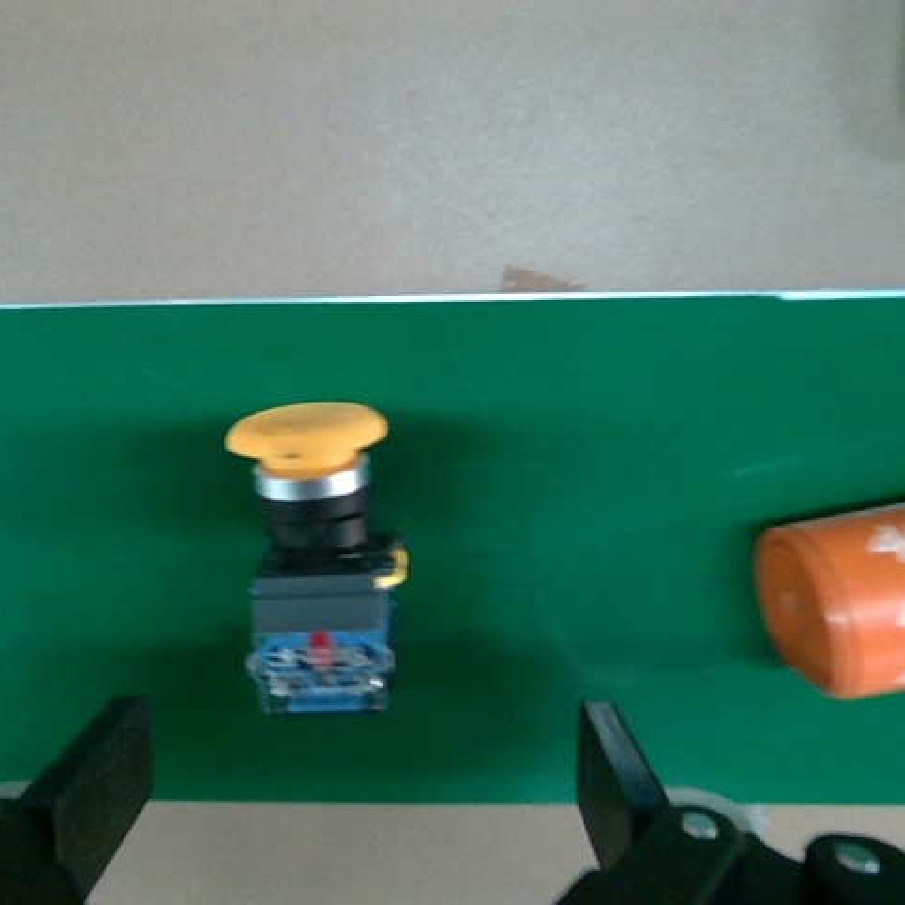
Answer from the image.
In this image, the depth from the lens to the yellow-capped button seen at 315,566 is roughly 0.18 m.
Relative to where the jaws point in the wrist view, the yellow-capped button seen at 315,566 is 0.03 m up.
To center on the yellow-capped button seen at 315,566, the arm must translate left.
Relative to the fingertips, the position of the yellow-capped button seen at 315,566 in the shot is higher.
